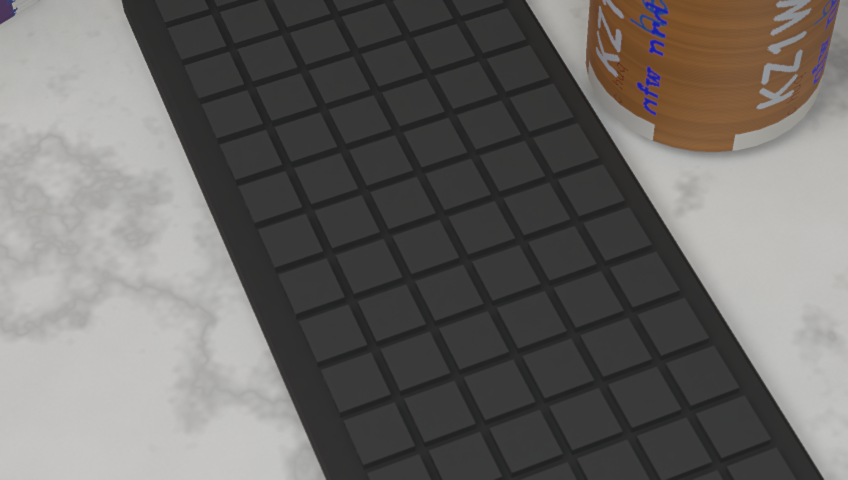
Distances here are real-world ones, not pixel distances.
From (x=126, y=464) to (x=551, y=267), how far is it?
0.14 meters

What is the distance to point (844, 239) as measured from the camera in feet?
1.91

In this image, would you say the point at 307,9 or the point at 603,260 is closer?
the point at 603,260

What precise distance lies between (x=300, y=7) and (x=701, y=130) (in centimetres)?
14.6

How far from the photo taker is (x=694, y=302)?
0.55 metres

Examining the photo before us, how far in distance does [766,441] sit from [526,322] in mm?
80

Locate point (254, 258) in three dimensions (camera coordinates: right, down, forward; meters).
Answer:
(-0.053, 0.006, 0.565)

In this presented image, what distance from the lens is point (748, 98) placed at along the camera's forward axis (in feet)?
1.89

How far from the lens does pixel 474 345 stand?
540 millimetres

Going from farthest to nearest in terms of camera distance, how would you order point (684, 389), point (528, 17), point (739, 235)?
point (528, 17)
point (739, 235)
point (684, 389)

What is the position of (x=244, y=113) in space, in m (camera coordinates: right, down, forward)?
(-0.059, -0.042, 0.597)

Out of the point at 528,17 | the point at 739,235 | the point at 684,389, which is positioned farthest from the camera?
the point at 528,17

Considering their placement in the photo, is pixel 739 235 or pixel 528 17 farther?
pixel 528 17

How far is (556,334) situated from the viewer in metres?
0.54

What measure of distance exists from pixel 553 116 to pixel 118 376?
0.538ft

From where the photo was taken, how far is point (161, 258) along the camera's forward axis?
583 millimetres

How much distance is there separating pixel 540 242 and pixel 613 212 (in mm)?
28

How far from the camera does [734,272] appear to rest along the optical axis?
1.886ft

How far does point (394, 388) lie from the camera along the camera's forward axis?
1.755 feet

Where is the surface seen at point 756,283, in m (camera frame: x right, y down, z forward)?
(0.105, 0.014, 0.572)

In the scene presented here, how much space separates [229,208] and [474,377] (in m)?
0.10

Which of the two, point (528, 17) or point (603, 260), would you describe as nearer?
point (603, 260)

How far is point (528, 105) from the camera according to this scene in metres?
0.60
